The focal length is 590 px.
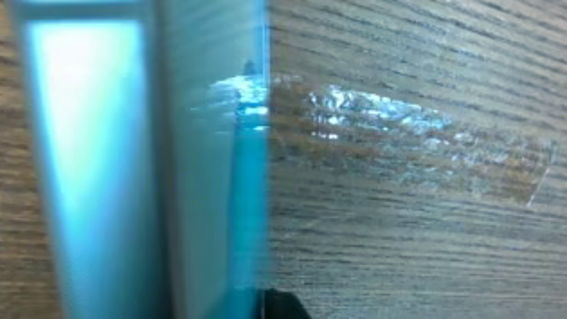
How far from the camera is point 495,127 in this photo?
0.138 metres

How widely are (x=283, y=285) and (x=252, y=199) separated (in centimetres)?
2.4

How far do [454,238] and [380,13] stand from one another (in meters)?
0.063

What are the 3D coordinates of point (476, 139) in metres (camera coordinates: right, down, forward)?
(0.043, -0.005, 0.136)

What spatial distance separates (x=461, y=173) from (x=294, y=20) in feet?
0.197

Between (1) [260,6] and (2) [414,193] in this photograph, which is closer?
(1) [260,6]

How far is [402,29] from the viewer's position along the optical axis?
11.4 cm

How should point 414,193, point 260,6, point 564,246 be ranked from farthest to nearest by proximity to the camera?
point 564,246, point 414,193, point 260,6

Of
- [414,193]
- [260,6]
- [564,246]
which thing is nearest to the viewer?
[260,6]

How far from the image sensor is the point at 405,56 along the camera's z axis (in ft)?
0.385

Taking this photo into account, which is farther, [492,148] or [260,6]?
[492,148]

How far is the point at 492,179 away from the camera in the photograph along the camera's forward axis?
14.4cm

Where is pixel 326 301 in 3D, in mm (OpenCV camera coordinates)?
(9, 31, 133)

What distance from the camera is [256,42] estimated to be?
0.098 meters

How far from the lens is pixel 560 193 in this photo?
0.160 m

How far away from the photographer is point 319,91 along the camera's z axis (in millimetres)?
111

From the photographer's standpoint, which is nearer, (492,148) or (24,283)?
(24,283)

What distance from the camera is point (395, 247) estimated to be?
0.449 feet

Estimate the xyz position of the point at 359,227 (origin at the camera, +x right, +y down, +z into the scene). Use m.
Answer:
(0.016, 0.015, 0.129)

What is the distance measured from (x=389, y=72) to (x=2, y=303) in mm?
82

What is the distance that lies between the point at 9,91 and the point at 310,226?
6.5 cm

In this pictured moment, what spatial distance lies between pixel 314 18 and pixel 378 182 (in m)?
0.040

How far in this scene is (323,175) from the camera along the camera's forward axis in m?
0.119
